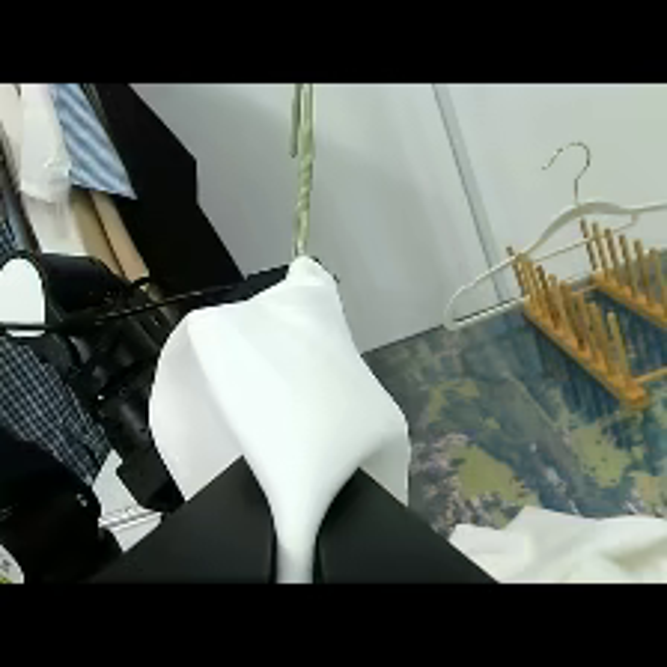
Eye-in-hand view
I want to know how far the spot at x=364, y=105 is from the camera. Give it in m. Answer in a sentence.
The depth of the spot at x=364, y=105 is 1.22 meters.
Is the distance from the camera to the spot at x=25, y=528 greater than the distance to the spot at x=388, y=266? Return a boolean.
false
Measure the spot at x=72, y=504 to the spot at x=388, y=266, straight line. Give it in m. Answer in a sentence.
Taking depth into account, the spot at x=72, y=504 and the spot at x=388, y=266 are 0.84 meters apart.
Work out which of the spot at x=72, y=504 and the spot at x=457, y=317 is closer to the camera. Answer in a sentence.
Between the spot at x=72, y=504 and the spot at x=457, y=317, the lens is nearest to the spot at x=72, y=504.
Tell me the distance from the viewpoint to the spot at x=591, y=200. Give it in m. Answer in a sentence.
The spot at x=591, y=200 lies at roughly 1.19 meters from the camera.
